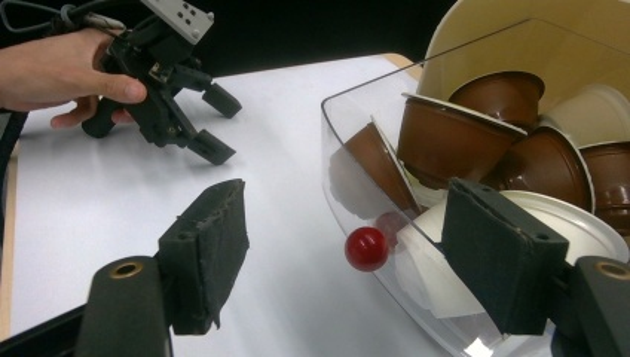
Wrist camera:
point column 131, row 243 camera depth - 25.5 cm
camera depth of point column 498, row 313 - 7.4 cm
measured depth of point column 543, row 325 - 7.0 cm
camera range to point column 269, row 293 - 24.1 cm
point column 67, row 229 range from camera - 25.6 cm
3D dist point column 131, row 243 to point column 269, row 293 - 11.8 cm
